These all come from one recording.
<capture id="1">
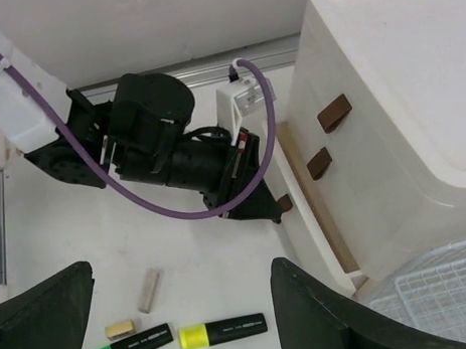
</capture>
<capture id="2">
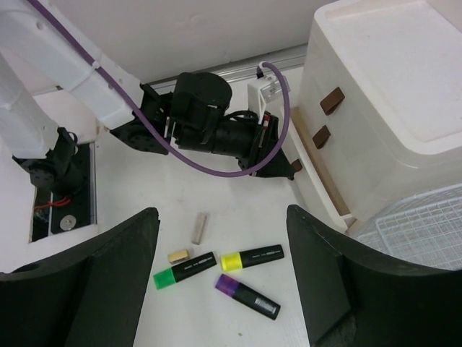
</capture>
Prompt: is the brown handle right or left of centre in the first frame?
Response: Right.

